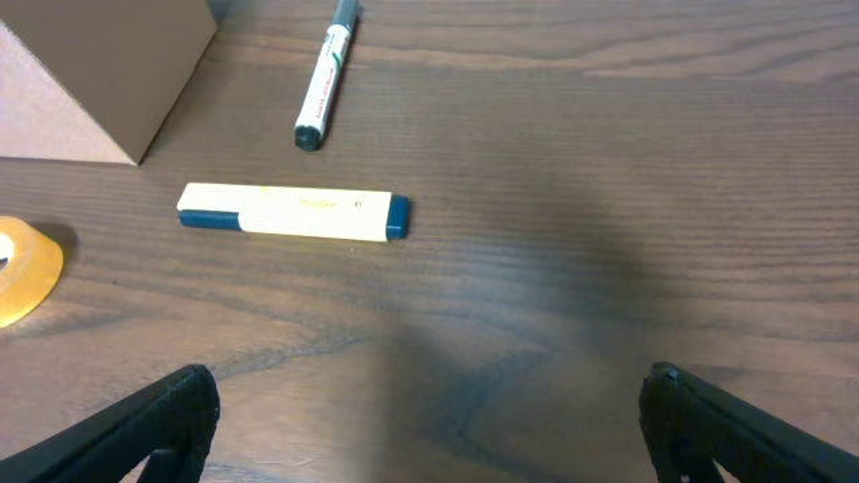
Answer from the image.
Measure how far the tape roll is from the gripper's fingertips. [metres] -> 0.223m
